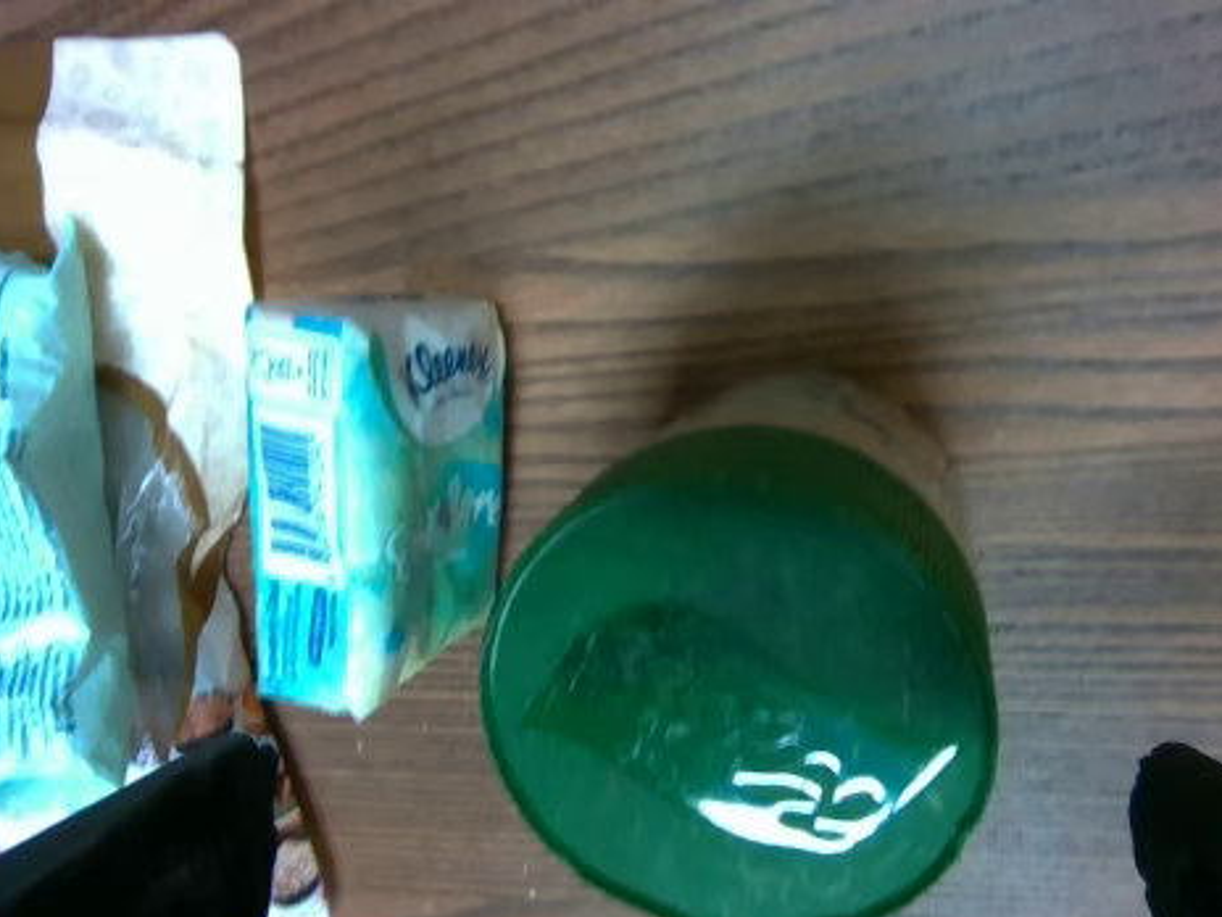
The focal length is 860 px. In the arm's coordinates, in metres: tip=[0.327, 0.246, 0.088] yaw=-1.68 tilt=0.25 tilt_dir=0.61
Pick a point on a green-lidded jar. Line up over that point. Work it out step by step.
Green-lidded jar: at (733, 670)
Going straight down, the gripper lands at: (737, 733)
Offset right in the picture ≈ -0.001 m
Offset up in the picture ≈ 0.008 m
Picture right, in the arm's axes = (cos(yaw), sin(yaw)) = (cos(-1.68), sin(-1.68)) = (-0.109, -0.994)
Picture up, in the arm's axes = (-sin(yaw), cos(yaw)) = (0.994, -0.109)
Move = offset right · picture right + offset up · picture up = -0.001 · (-0.109, -0.994) + 0.008 · (0.994, -0.109) = (0.008, 0.000) m
New position = tip + move = (0.327, 0.246) + (0.008, 0.000) = (0.335, 0.246) m
Distance to move = √(0.008² + 0.000²) = 0.008 m
Lined up already (within 0.02 m)? 0.008 < 0.02, so yes
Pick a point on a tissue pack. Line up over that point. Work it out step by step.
Tissue pack: at (377, 501)
Going straight down, the gripper lands at: (737, 733)
Offset right in the picture ≈ -0.069 m
Offset up in the picture ≈ 0.016 m
Picture right, in the arm's axes = (cos(yaw), sin(yaw)) = (cos(-1.68), sin(-1.68)) = (-0.109, -0.994)
Picture up, in the arm's axes = (-sin(yaw), cos(yaw)) = (0.994, -0.109)
Move = offset right · picture right + offset up · picture up = -0.069 · (-0.109, -0.994) + 0.016 · (0.994, -0.109) = (0.023, 0.067) m
New position = tip + move = (0.327, 0.246) + (0.023, 0.067) = (0.350, 0.313) m
Distance to move = √(0.023² + 0.067²) = 0.071 m
Lined up already (within 0.02 m)? 0.071 ≥ 0.02, so no
